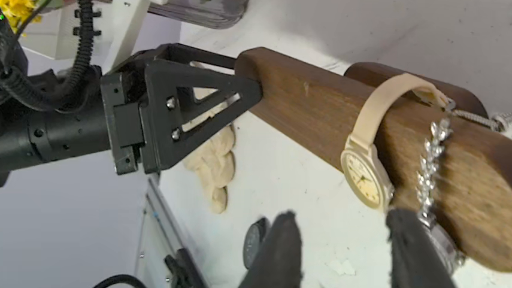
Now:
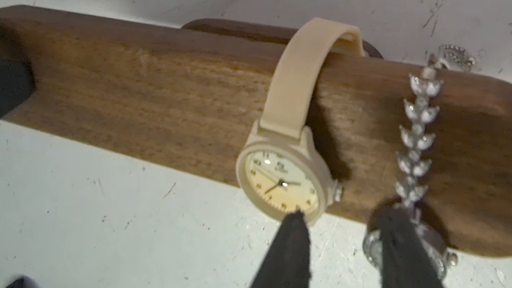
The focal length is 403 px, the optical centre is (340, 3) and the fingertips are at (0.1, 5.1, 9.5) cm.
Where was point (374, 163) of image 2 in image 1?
[413, 179]
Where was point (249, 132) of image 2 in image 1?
[346, 142]
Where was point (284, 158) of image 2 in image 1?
[361, 162]
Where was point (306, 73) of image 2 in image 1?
[378, 110]
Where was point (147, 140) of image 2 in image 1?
[308, 137]
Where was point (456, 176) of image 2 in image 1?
[461, 199]
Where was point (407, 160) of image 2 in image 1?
[423, 179]
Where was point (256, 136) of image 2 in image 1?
[348, 144]
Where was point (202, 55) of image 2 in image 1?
[331, 90]
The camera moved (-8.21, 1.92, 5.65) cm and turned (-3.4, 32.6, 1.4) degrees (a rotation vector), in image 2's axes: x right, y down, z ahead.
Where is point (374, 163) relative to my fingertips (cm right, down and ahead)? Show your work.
In image 1: (413, 179)
Lens distortion: small
With the camera's turn undone = (413, 179) rotated by (3.4, -32.6, -1.4) degrees = (180, 161)
Disparity in x = 180 - 374 = -194 px
Pixels from centre = 180 - 340 = -160 px
Depth = (focal length · move right - pixels from centre · move ahead) / disparity = (403 · (-8.21) - (-160) · 5.65) / (-194) = (-3308.63 - (-904)) / (-194) = -2404.63 / (-194) = 12.4 cm
Right of the camera ≈ 1.0 cm
Down from the camera ≈ 4.6 cm
Offset = (right, down, depth) - fingertips = (1.0, 4.6, 12.4) - (0.1, 5.1, 9.5) = (0.9, -0.5, 2.9) cm
Between the fingers? no
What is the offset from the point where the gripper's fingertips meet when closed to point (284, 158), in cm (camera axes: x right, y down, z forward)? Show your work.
In image 1: (361, 162)
Lens distortion: small
With the camera's turn undone = (361, 162) rotated by (3.4, -32.6, -1.4) degrees = (118, 157)
Disparity in x = 118 - 284 = -166 px
Pixels from centre = 118 - 340 = -222 px
Depth = (focal length · move right - pixels from centre · move ahead) / disparity = (403 · (-8.21) - (-222) · 5.65) / (-166) = (-3308.63 - (-1254.3)) / (-166) = -2054.33 / (-166) = 12.4 cm
Right of the camera ≈ -1.7 cm
Down from the camera ≈ 4.5 cm
Offset = (right, down, depth) - fingertips = (-1.7, 4.5, 12.4) - (0.1, 5.1, 9.5) = (-1.8, -0.6, 2.9) cm
Between the fingers? no
